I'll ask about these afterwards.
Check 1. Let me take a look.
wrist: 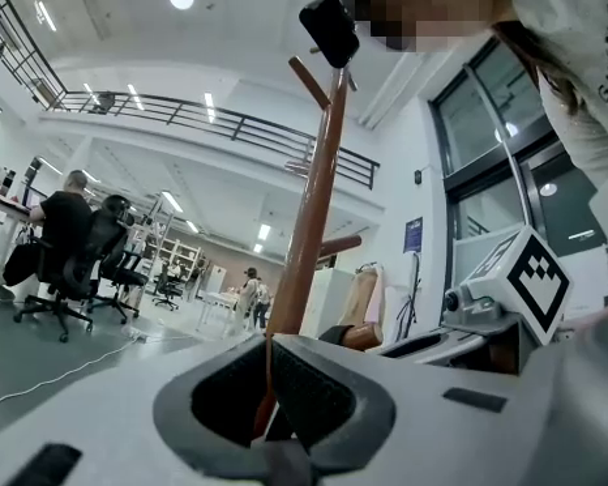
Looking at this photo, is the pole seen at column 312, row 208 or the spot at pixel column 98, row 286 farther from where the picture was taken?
The spot at pixel column 98, row 286.
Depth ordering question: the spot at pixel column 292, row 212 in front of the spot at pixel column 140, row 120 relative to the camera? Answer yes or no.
No.
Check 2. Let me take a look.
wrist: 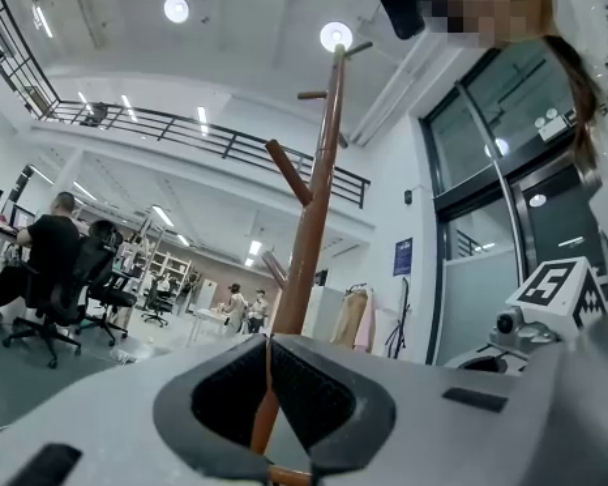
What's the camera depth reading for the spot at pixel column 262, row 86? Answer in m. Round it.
Approx. 3.4 m.
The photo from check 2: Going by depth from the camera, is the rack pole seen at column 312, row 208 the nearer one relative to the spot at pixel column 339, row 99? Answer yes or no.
Yes.
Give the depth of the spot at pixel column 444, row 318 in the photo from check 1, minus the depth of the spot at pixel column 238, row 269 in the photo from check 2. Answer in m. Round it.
-3.4 m.
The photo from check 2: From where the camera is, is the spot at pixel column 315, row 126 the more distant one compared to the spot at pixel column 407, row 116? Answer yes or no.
Yes.
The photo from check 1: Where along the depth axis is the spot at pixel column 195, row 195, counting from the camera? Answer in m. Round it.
Approx. 4.4 m.
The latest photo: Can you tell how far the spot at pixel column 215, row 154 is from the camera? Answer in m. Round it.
Approx. 3.0 m.
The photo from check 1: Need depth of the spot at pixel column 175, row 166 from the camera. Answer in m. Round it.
Approx. 3.2 m.
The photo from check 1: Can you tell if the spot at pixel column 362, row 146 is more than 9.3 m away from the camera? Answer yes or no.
No.
